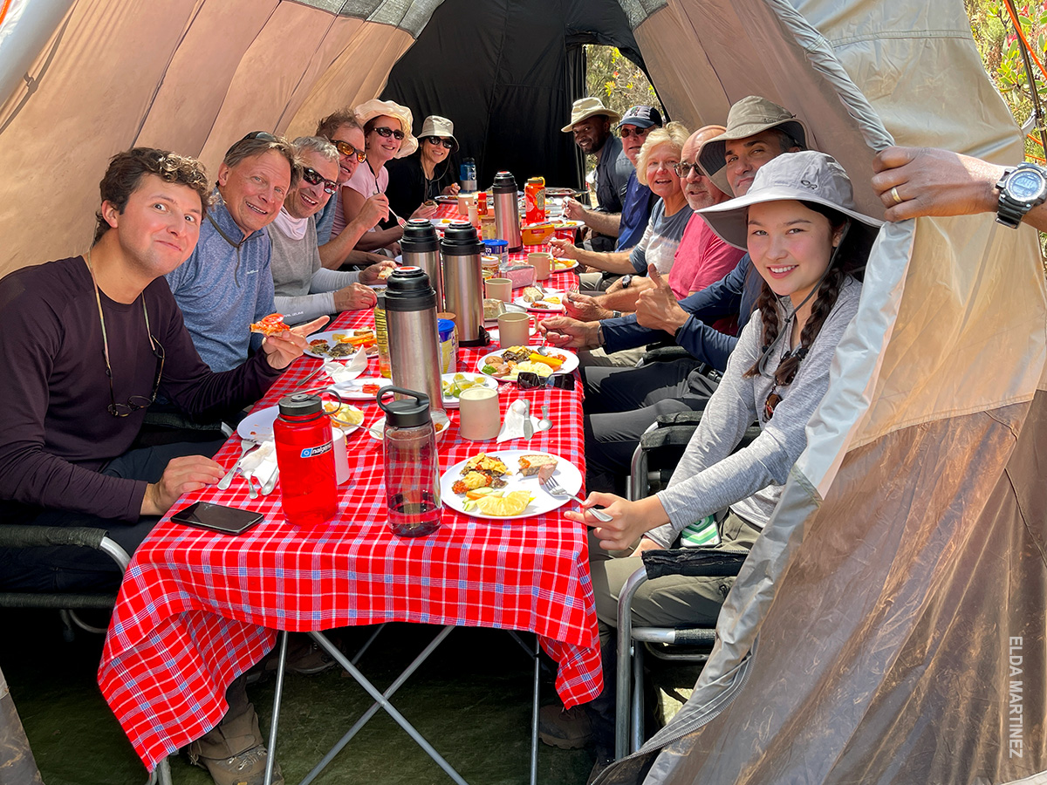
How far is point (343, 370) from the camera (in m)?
2.81
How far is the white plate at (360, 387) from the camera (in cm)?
258.8
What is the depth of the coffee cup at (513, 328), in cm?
300.8
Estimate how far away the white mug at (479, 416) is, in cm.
220.1
